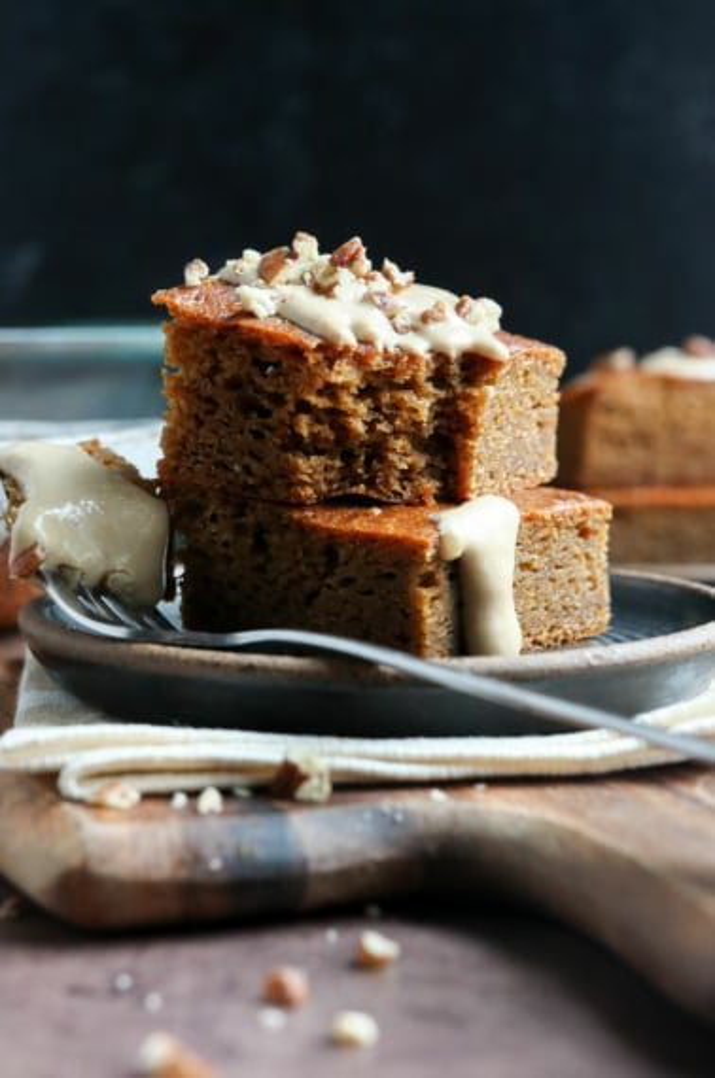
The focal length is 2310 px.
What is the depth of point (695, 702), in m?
0.398
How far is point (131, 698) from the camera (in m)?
0.387
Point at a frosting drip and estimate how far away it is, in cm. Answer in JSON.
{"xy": [485, 570], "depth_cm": 39.9}
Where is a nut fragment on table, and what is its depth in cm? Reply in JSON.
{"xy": [171, 1060], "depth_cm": 30.7}
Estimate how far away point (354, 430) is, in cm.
41.0
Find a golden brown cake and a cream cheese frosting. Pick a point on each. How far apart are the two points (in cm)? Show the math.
Golden brown cake: pixel (390, 568), depth ≈ 39.4 cm
Cream cheese frosting: pixel (360, 301), depth ≈ 41.3 cm
Offset across the image ≈ 4.8 cm
Depth offset = 41.3 - 39.4 = 1.9 cm
Total distance = sqrt(offset across the image^2 + depth offset^2) = sqrt(4.8^2 + 1.9^2) = 5.2 cm
